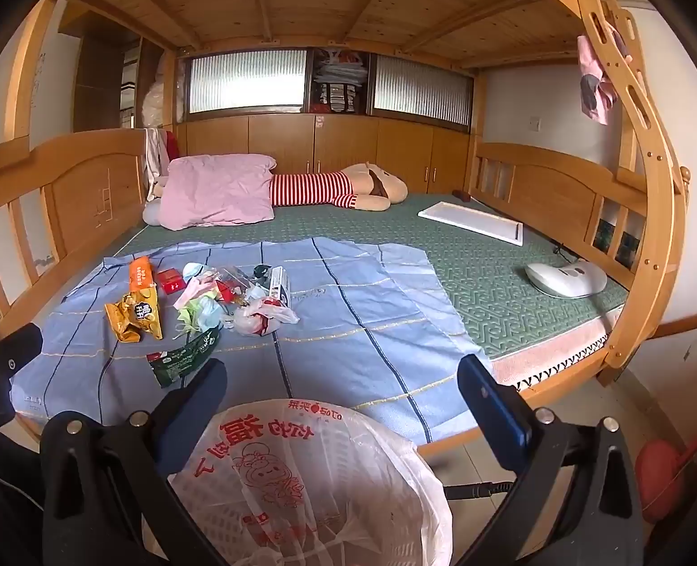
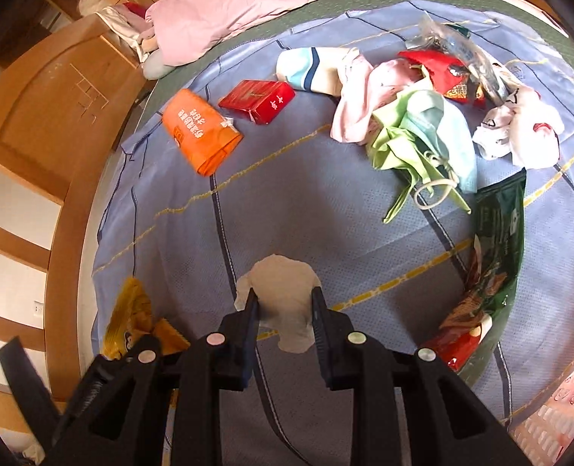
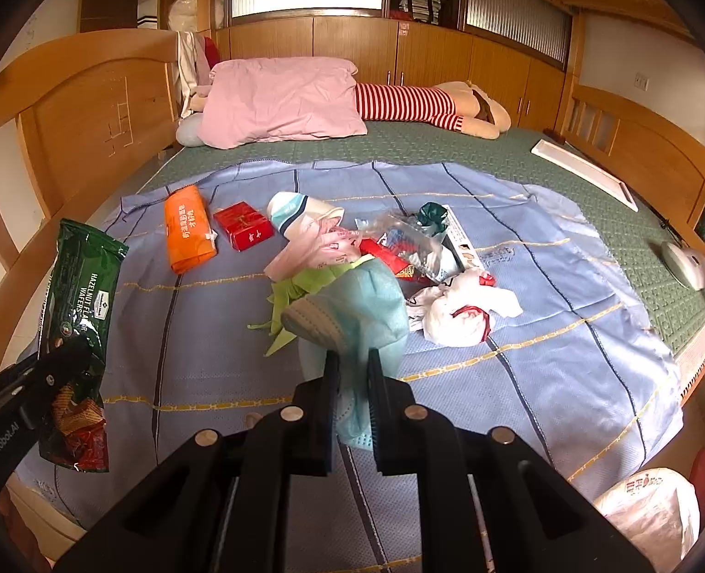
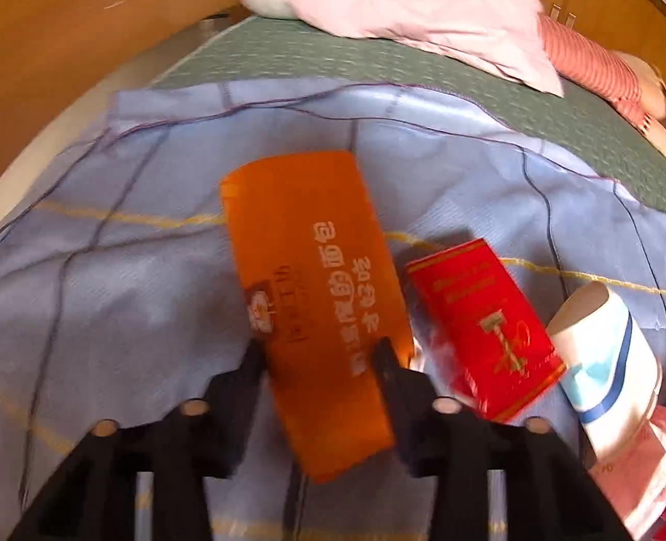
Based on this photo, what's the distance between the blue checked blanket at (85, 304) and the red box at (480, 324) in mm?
Straight line: 212 mm.

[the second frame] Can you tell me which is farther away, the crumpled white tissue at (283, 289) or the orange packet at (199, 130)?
The orange packet is further.

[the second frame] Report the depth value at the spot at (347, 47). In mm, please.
The camera is 255 mm from the spot at (347, 47).

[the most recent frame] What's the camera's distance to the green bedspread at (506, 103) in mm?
326 mm from the camera.

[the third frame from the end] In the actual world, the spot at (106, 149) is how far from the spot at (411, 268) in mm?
I get 651 mm.

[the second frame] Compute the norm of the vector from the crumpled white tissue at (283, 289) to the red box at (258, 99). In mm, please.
About 224 mm, straight-line.

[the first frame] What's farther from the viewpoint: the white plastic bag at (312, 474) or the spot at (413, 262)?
The spot at (413, 262) is deeper.

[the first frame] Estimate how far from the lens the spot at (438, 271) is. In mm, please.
About 741 mm.

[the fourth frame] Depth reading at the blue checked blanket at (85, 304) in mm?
Roughly 142 mm from the viewpoint.

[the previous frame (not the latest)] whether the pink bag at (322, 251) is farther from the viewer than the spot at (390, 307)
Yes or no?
yes

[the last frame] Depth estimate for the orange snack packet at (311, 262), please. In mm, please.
About 123 mm from the camera.

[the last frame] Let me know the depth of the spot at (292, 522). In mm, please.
The camera is 103 mm from the spot at (292, 522).

